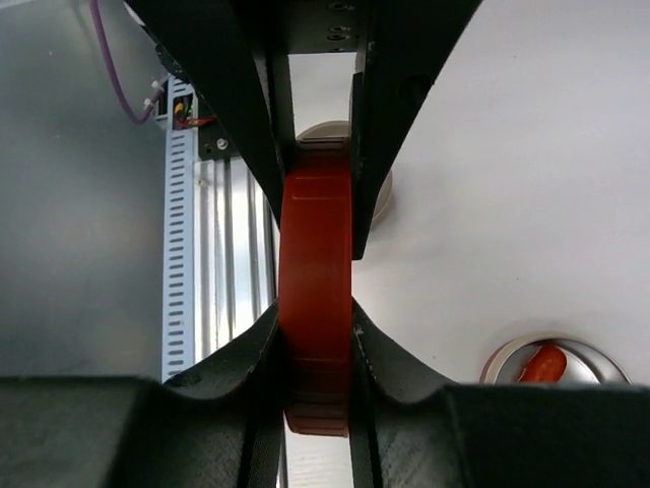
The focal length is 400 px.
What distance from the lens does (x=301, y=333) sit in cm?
11.1

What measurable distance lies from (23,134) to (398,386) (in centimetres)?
70.9

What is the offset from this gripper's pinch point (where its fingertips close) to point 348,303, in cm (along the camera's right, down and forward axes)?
(1.0, -0.5, -3.8)

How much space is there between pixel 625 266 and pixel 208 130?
483mm

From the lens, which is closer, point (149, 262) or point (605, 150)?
point (605, 150)

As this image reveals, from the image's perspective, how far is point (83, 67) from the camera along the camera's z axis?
59.0 cm

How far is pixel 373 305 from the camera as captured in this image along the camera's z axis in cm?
41.5

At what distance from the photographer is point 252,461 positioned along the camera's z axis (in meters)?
0.072

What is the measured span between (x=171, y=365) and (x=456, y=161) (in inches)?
15.29

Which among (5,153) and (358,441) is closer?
(358,441)

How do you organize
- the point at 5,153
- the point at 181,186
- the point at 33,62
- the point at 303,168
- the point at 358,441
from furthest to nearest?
the point at 33,62, the point at 5,153, the point at 181,186, the point at 303,168, the point at 358,441

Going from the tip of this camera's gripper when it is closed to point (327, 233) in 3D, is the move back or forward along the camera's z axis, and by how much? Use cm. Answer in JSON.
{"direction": "back", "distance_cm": 3.6}

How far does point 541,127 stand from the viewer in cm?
43.0

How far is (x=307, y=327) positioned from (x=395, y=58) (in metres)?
0.071

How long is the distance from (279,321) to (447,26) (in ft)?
0.269

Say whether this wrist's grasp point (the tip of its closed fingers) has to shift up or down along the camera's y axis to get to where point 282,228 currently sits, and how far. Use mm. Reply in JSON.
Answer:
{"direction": "up", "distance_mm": 26}

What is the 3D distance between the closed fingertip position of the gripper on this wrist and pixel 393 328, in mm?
274

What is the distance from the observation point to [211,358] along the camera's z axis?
88 millimetres

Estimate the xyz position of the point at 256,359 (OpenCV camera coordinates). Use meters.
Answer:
(-0.015, 0.024, 0.087)

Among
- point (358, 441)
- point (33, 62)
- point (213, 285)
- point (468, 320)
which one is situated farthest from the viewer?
point (33, 62)

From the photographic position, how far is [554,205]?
40.6cm

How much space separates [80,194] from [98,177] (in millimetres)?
32

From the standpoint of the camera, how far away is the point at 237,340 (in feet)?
0.327

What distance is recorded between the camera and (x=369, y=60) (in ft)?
0.289

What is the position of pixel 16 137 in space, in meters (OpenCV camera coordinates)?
(-0.454, -0.161, 0.580)

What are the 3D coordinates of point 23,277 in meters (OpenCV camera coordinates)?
(-0.391, 0.039, 0.511)
